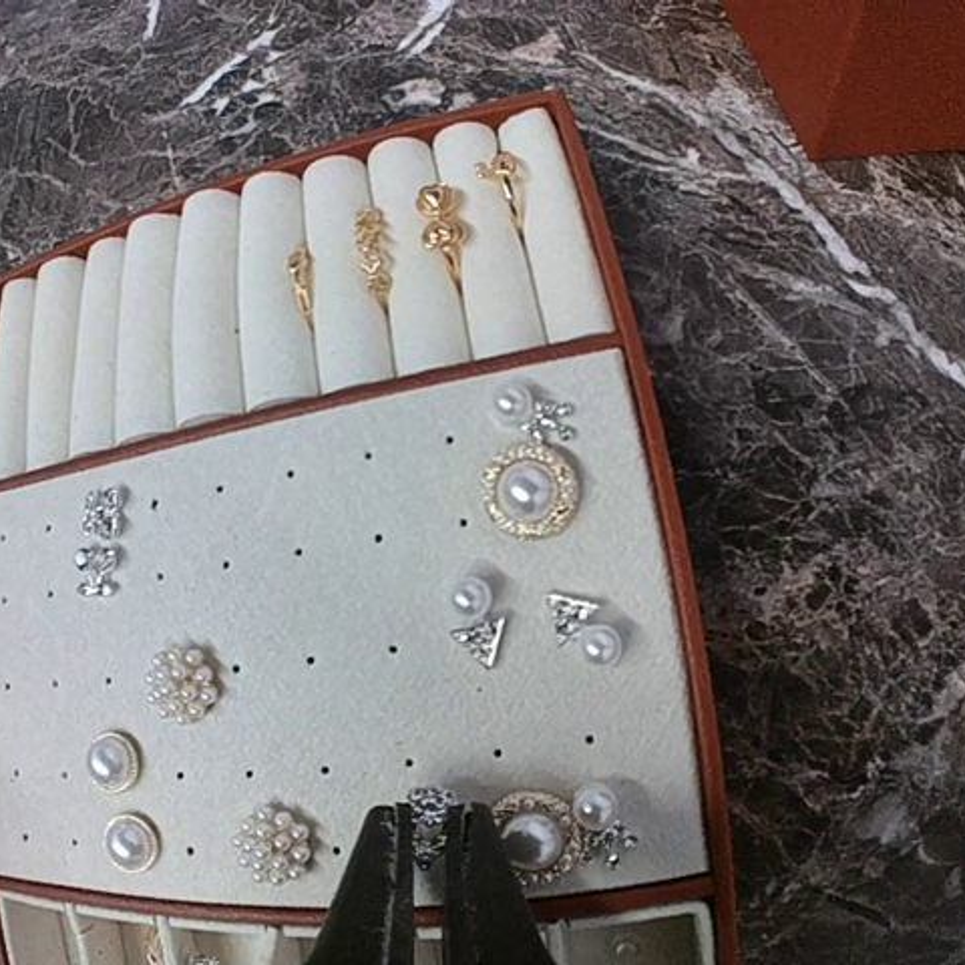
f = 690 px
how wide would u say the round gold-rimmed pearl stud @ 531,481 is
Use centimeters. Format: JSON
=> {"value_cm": 1.5}
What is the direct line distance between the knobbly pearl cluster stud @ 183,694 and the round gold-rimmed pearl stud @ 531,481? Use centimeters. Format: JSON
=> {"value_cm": 7.1}
